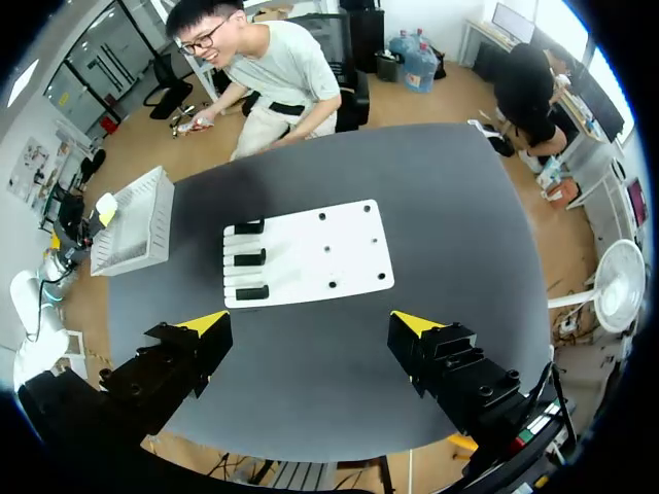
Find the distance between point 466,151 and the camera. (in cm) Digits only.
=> 40
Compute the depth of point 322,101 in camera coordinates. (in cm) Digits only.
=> 66
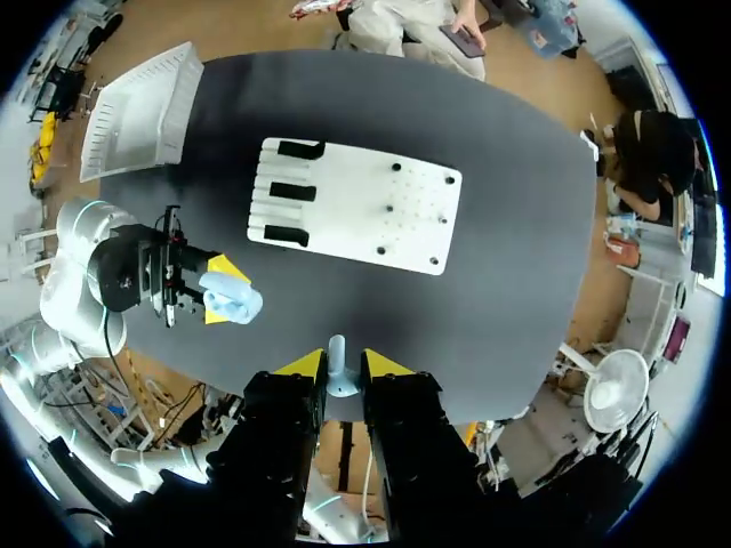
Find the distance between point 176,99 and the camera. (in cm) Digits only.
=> 25
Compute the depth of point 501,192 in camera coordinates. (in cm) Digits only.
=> 32
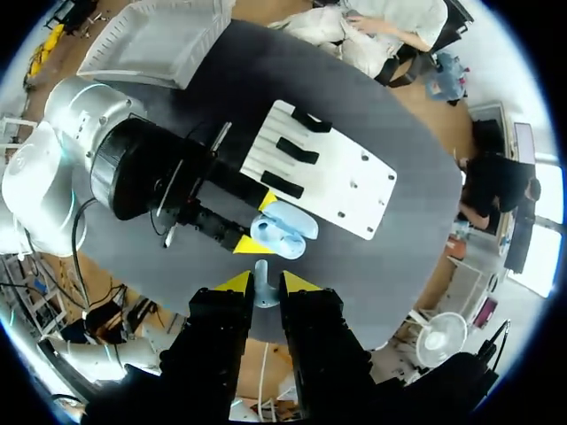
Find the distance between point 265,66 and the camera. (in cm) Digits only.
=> 29
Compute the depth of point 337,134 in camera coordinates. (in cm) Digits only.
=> 32
